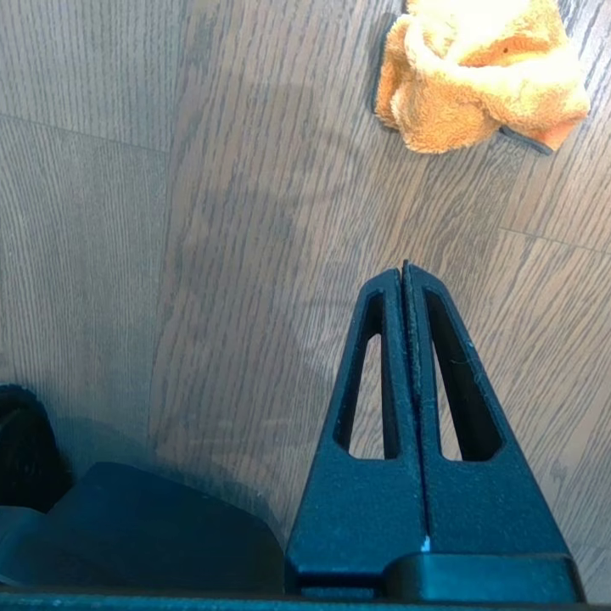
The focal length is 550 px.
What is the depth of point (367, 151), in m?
0.401
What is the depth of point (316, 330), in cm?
46.9
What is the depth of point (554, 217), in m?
0.416
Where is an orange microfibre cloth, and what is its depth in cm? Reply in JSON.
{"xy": [481, 69], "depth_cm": 31.2}
